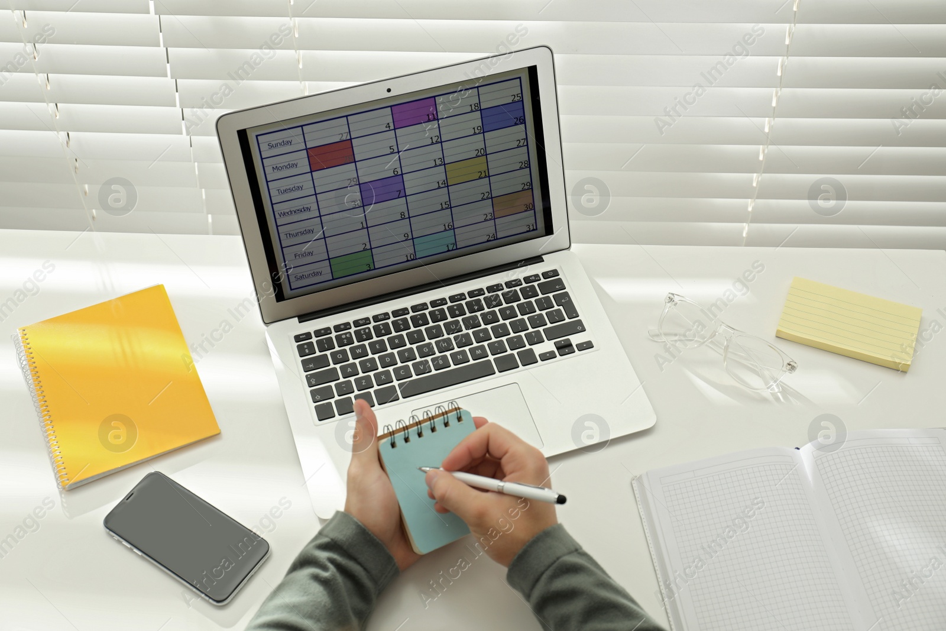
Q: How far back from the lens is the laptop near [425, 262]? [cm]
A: 117.4 cm.
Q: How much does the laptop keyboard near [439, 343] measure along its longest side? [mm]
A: 275 mm.
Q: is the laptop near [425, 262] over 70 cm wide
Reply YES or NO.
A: NO.
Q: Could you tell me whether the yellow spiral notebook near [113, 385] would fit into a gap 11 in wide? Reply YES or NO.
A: YES.
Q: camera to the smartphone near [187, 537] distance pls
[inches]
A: 40.6 in.
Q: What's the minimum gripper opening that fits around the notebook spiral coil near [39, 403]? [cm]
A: 1.2 cm.
